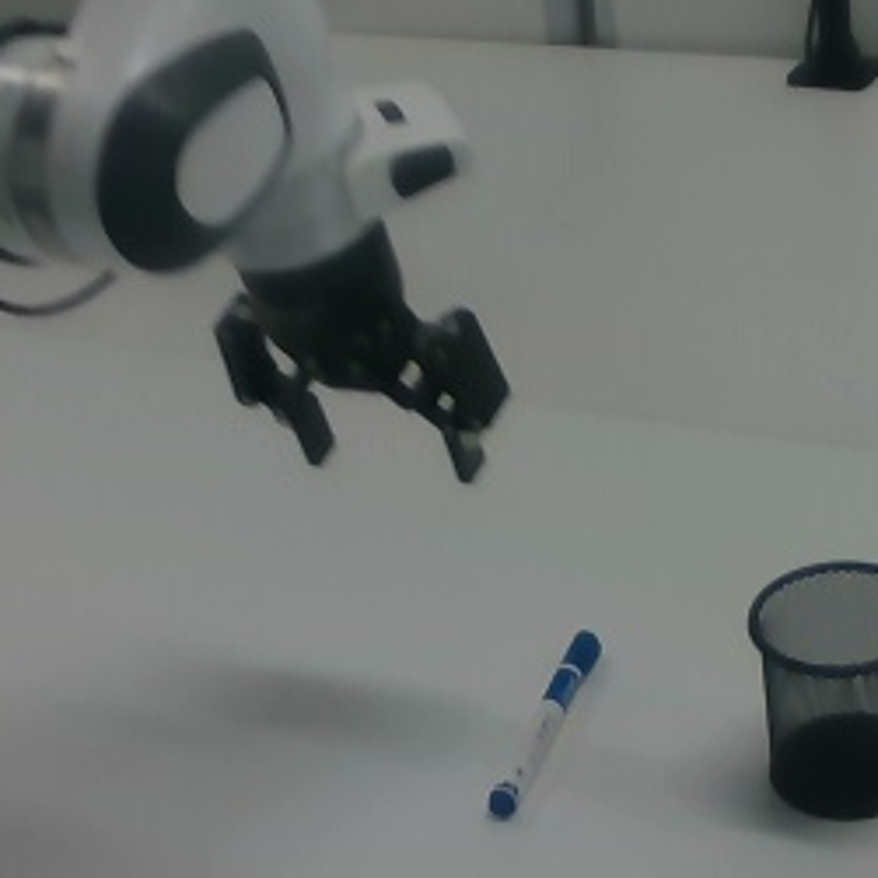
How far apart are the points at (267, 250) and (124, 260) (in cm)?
11.5
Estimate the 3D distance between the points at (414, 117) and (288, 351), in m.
0.150
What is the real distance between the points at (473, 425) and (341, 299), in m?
0.099
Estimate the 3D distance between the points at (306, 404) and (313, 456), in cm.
3.0
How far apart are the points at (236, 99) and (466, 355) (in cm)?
21.1
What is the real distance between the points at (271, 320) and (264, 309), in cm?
0.7
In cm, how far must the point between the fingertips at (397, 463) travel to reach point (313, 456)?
4.6
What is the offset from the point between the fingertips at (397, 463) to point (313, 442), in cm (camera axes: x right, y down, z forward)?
-4.5, -1.1, 0.4
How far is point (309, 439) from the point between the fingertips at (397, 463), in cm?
4.8
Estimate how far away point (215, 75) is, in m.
0.867
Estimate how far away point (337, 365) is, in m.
1.069
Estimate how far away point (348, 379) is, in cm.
107.4
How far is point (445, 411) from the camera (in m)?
1.066
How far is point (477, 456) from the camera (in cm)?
108.9
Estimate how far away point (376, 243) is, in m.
1.012
